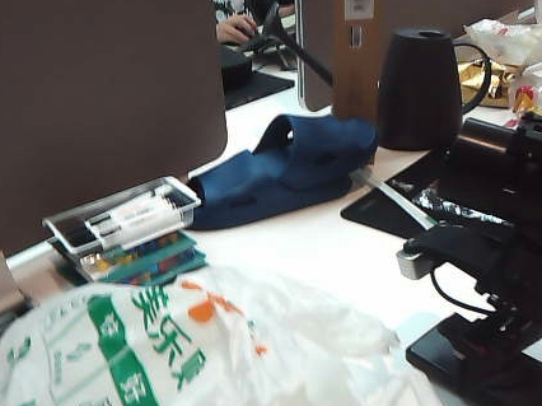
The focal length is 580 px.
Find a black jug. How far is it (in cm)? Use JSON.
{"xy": [420, 88], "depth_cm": 90.8}
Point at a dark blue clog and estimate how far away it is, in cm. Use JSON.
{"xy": [286, 166], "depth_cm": 79.2}
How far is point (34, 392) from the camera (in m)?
0.384
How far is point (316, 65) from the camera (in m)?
0.936
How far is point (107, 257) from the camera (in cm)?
67.7
